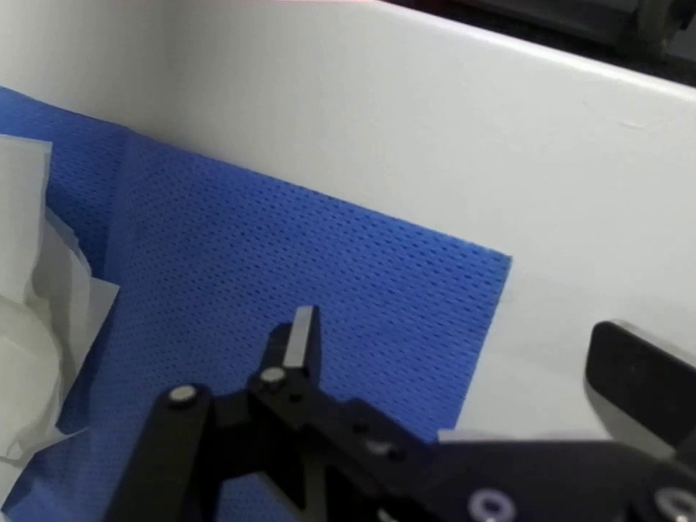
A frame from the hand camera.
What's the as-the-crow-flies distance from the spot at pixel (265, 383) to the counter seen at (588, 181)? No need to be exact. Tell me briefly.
Roughly 110 millimeters in a straight line.
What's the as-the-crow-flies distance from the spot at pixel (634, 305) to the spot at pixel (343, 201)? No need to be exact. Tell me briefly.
Roughly 102 millimeters in a straight line.
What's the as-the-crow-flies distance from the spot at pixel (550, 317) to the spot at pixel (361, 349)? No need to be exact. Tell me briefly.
Roughly 68 millimeters in a straight line.
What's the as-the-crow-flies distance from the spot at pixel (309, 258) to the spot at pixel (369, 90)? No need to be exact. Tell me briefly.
Roughly 67 millimeters in a straight line.
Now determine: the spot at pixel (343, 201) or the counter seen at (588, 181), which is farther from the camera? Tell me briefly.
The spot at pixel (343, 201) is more distant.
